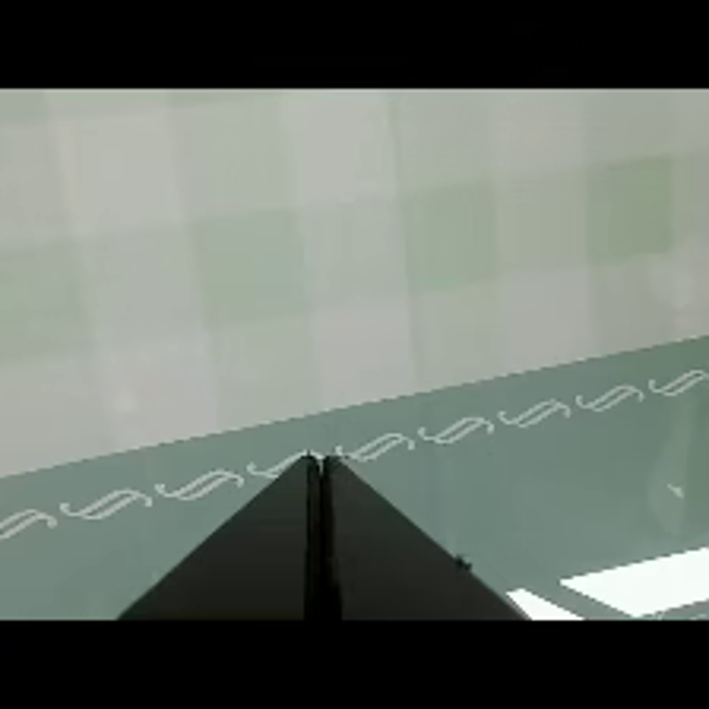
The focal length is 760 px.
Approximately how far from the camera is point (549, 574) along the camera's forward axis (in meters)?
0.34

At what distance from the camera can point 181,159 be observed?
26.6 cm

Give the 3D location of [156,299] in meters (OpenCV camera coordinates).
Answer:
(-0.062, -0.024, 0.272)

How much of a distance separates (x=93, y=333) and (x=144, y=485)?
0.196 ft

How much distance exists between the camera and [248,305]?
28.1 cm

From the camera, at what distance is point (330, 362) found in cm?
29.3

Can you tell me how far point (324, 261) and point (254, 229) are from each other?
0.094 feet

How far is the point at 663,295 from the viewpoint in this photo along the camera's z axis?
0.32m

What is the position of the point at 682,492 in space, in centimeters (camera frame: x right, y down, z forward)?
(15.9, 5.7, 34.5)

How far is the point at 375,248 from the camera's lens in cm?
28.9

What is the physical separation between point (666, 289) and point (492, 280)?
81mm

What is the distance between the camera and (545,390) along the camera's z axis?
0.32 metres

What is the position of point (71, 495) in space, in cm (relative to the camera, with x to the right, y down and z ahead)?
(-9.5, 4.7, 27.8)

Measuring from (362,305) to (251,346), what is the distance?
45mm

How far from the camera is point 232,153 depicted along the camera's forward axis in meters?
0.27

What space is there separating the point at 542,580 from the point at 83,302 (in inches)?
8.86

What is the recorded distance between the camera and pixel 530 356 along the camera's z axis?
0.31 metres

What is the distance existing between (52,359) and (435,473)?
15.5 cm
